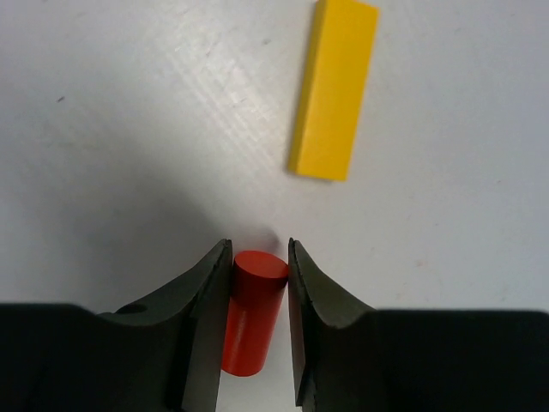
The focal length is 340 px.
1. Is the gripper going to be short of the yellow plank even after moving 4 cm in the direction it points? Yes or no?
Yes.
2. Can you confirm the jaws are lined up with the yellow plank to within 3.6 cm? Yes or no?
No.
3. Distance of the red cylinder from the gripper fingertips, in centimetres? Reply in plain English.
approx 2.8 cm
